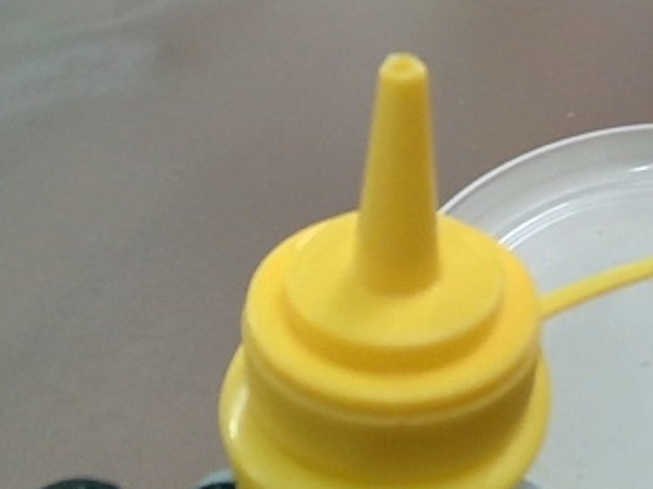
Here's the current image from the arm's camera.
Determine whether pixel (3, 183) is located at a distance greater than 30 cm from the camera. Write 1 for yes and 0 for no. 1
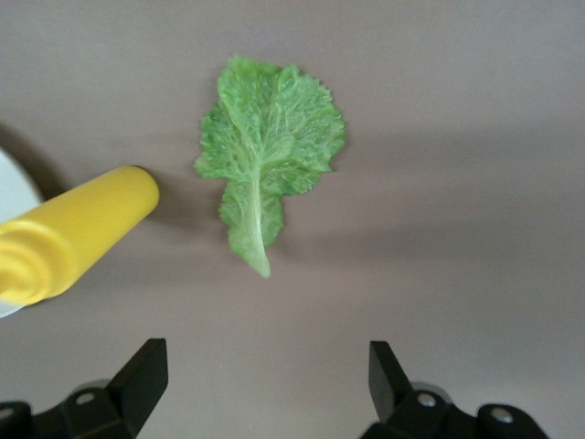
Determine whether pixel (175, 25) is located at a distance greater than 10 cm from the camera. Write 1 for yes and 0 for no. 1
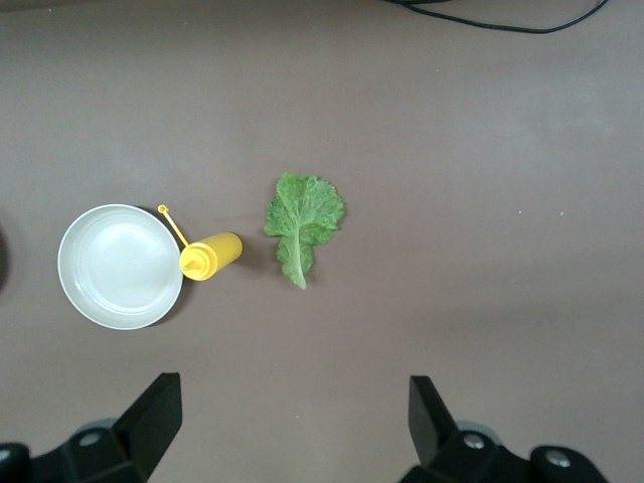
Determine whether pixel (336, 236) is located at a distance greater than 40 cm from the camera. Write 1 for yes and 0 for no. 1
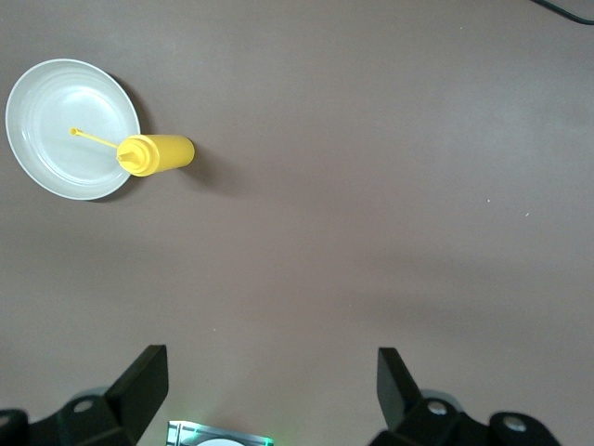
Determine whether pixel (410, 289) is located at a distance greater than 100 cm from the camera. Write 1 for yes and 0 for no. 0
